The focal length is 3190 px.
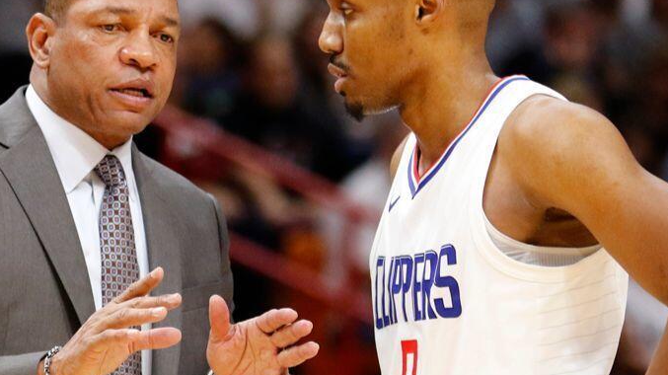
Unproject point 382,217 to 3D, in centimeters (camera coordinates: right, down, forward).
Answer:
(12, 7, 761)

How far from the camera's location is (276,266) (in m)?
17.1

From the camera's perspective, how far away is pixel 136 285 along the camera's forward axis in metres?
6.60

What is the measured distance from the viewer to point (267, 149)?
19706 millimetres

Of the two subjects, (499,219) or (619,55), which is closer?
(499,219)

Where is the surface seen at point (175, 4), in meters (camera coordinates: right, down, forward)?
(-0.39, -0.45, 7.83)

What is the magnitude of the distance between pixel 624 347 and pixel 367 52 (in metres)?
10.2

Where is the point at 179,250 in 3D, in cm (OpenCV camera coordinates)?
(-39, 16, 800)

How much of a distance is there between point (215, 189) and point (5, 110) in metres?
10.2

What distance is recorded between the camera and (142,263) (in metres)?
7.83

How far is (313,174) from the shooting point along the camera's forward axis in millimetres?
20209

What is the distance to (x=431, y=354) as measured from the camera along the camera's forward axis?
6864mm

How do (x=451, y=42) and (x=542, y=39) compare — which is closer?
(x=451, y=42)

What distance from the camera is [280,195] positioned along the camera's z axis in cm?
1895

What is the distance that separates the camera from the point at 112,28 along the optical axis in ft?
25.2

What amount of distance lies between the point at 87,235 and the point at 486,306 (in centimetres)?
135

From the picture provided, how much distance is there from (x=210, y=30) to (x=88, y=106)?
40.6 feet

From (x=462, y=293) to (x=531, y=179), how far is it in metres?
0.33

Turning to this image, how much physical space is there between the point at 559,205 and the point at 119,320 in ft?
3.02

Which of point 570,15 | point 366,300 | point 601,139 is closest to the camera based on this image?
point 601,139

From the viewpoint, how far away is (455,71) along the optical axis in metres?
7.16

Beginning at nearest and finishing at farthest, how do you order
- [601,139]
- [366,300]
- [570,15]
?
[601,139]
[366,300]
[570,15]

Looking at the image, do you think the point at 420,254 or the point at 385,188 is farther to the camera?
the point at 385,188
